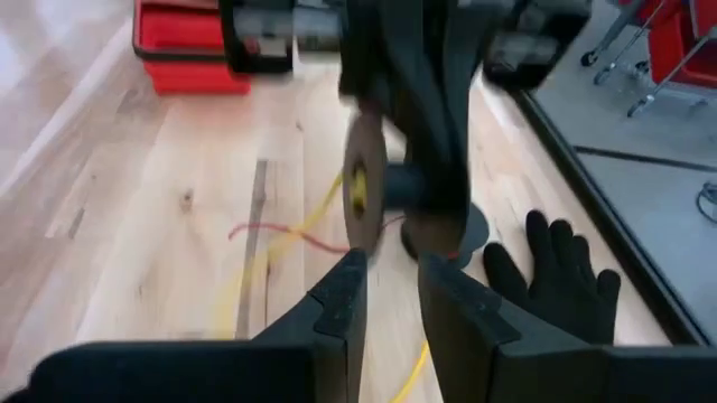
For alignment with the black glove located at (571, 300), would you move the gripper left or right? right
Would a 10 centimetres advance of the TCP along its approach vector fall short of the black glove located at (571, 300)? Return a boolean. True
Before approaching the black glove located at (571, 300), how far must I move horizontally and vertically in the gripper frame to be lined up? Right 16.2 centimetres; down 12.2 centimetres
